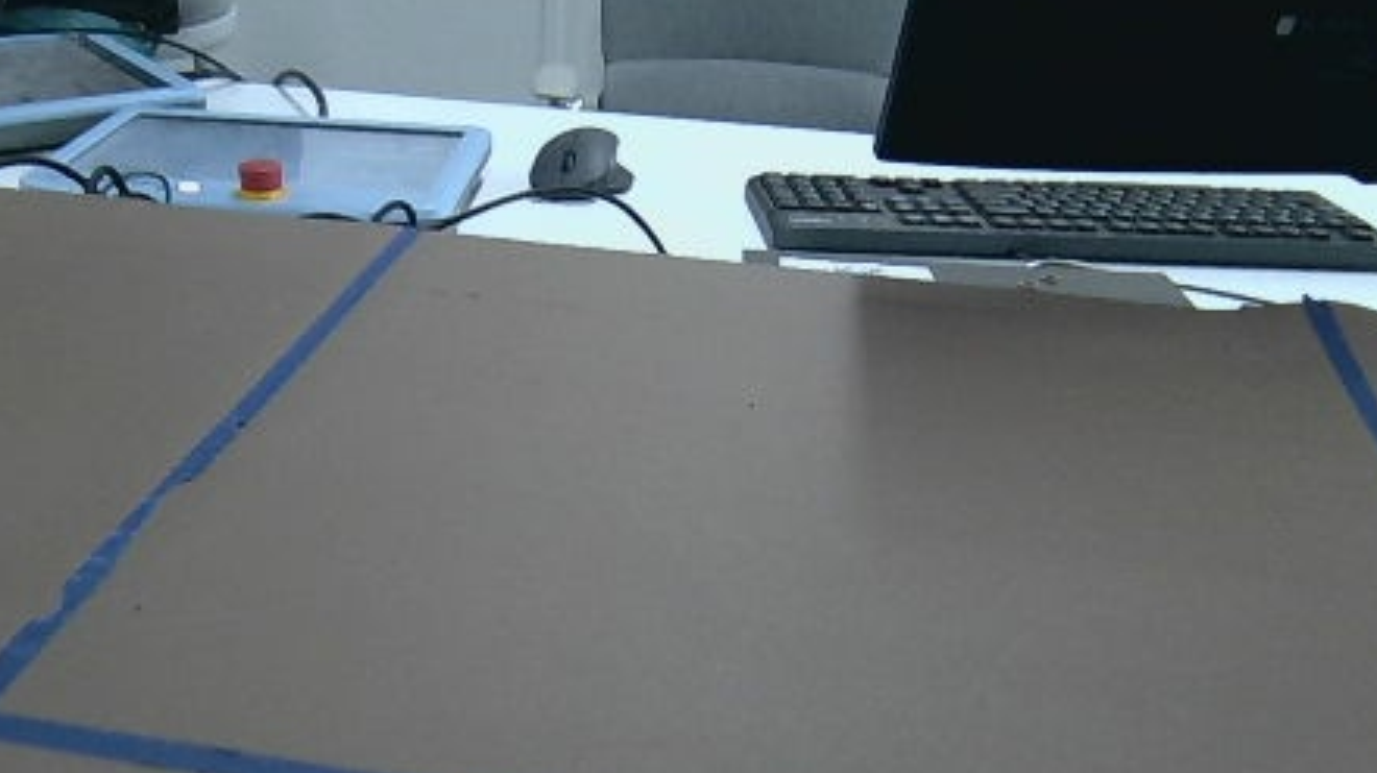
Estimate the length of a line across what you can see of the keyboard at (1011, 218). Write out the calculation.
Physical size ≈ 45.0 cm
Endpoints: (751, 211), (1374, 230)
Apparent size = √((1374 − 751)² + (230 − 211)²) = 623 px
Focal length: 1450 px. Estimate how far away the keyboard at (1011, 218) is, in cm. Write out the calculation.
Distance = focal length × physical size ÷ apparent size = 1450 × 45.0 ÷ 623 = 104.7 cm
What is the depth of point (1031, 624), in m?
0.41
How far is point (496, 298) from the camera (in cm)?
61.4
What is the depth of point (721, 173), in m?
1.16
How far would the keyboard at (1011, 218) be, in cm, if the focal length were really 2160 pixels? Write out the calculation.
Distance = focal length × physical size ÷ apparent size = 2160 × 45.0 ÷ 623 = 156.0 cm
